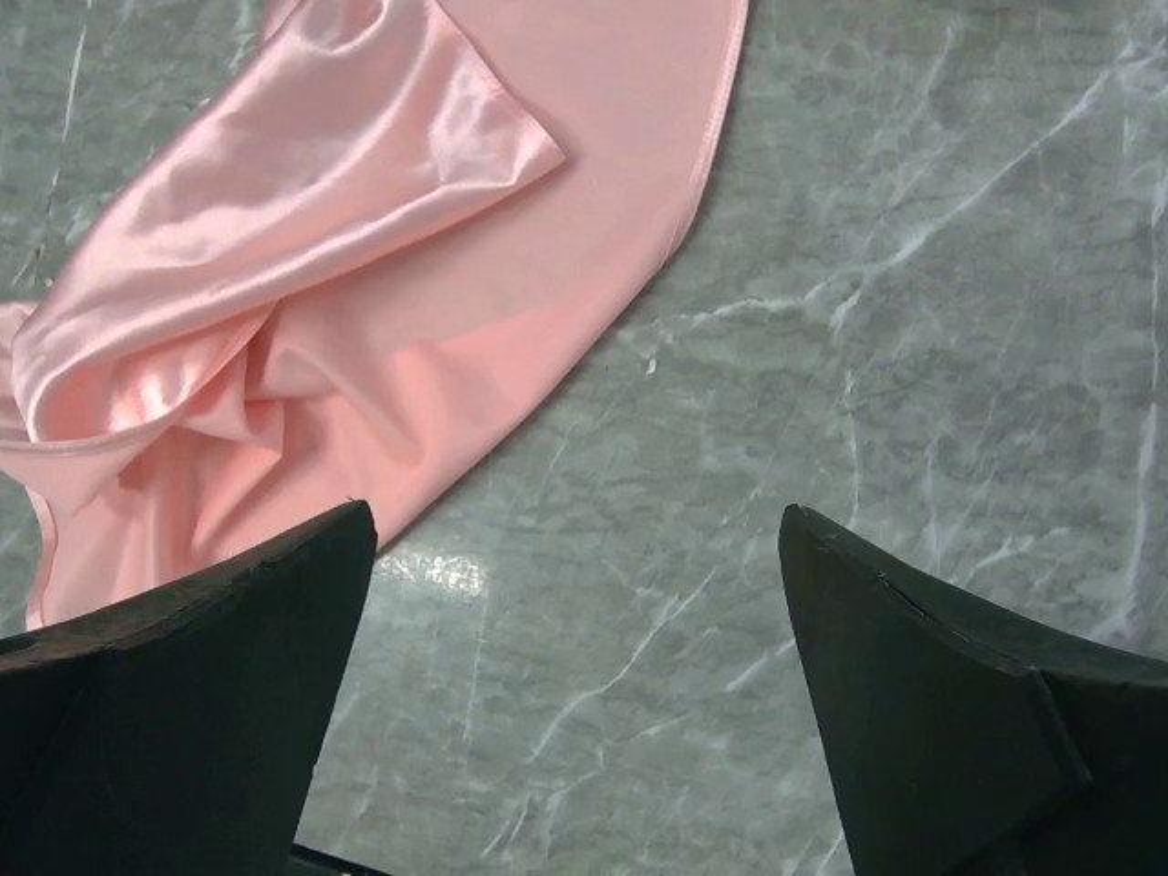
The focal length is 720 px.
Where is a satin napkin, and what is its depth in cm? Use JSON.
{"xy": [375, 250], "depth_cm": 33.1}
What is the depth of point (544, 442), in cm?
34.8
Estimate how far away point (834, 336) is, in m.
0.330
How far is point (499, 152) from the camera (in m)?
0.337
